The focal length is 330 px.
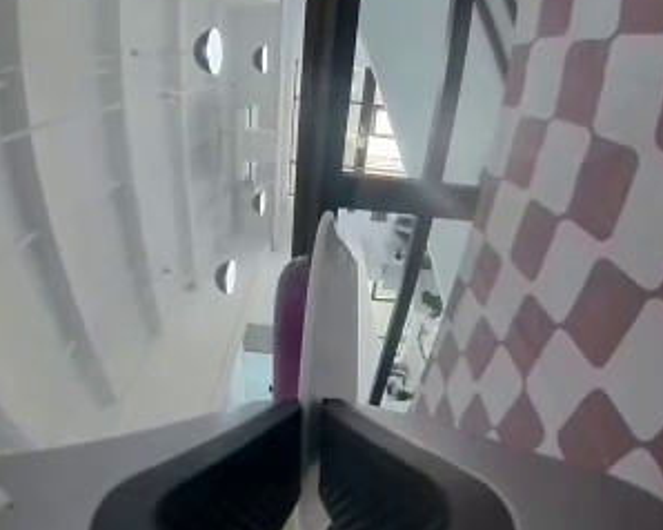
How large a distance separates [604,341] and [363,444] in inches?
11.33

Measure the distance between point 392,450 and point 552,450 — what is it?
339mm

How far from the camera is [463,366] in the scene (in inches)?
20.86

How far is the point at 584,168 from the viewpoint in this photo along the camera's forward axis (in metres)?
0.286

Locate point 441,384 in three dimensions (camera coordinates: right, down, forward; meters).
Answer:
(0.208, 0.226, 0.611)

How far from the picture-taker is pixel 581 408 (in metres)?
0.269

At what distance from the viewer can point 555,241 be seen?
0.333 metres

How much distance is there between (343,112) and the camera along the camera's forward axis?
51.9cm

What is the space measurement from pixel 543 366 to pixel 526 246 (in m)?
0.144

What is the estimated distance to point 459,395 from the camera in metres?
0.529

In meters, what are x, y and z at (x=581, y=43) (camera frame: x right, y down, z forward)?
(0.264, -0.226, 0.266)

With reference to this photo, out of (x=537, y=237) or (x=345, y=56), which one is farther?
(x=345, y=56)

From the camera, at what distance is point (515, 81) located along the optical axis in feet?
1.303

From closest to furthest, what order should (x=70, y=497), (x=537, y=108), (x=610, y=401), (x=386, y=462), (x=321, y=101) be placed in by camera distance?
(x=70, y=497)
(x=386, y=462)
(x=610, y=401)
(x=537, y=108)
(x=321, y=101)

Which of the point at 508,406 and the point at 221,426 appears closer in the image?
the point at 221,426

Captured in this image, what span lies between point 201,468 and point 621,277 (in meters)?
0.327

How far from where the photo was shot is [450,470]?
0.223 ft
